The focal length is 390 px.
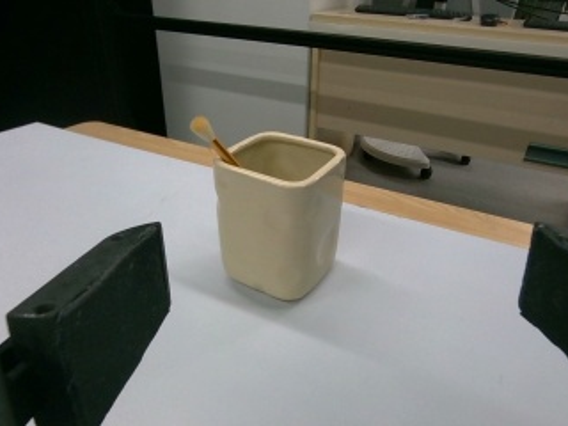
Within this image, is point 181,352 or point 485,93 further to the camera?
point 485,93

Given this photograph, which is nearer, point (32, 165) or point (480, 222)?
point (480, 222)

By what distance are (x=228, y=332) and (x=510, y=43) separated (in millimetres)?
1208

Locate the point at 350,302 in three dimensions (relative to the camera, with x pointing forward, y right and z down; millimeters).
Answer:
(305, 53, 72)

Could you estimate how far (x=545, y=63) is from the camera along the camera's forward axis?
0.844 meters

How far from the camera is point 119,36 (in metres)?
1.510

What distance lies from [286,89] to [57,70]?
2.774ft

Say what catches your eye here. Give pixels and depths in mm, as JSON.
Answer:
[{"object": "small wooden stick", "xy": [212, 141], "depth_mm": 267}]

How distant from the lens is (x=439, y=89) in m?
1.279

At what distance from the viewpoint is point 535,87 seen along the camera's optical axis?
44.59 inches

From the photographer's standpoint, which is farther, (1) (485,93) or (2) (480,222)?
(1) (485,93)

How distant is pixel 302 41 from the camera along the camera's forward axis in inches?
43.93

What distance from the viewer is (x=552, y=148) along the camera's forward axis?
1.184 meters

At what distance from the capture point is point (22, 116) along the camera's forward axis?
4.648 feet

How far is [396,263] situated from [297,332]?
0.124 metres

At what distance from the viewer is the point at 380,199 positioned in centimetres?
48.8

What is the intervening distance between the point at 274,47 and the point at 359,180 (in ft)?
2.417

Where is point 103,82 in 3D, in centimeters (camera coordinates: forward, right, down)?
(154.7, -70.0, -50.9)
